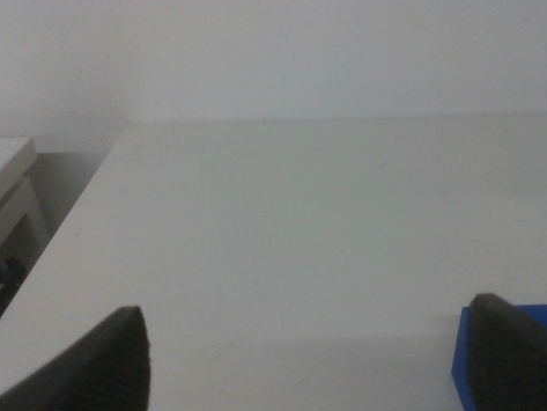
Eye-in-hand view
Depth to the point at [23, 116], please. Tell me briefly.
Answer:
Maybe 65 cm.
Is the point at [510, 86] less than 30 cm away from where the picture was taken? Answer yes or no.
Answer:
No.
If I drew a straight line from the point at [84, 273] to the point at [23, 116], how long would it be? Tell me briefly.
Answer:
I'd say 33 cm.
